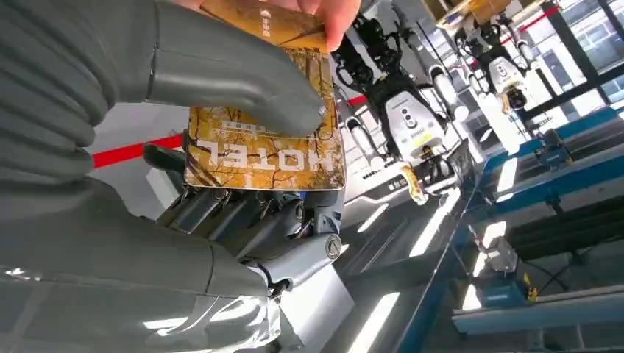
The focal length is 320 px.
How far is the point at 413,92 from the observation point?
1.886m

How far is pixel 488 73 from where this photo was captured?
3439 millimetres

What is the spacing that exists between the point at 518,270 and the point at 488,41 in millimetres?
2700

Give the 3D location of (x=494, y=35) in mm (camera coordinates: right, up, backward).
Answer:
(1919, 1519, -3340)

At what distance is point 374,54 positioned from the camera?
1968mm

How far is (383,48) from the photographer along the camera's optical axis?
1.954m

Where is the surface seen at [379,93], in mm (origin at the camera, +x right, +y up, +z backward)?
(399, 512, -1912)

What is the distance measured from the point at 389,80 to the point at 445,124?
16.66 inches

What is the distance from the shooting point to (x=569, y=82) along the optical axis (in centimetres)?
456.3

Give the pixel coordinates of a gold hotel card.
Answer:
(265, 151)

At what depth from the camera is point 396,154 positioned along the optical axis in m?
1.941

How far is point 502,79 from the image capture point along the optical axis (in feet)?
11.041

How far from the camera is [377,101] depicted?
6.307ft

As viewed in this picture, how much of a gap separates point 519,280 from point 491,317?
0.346m
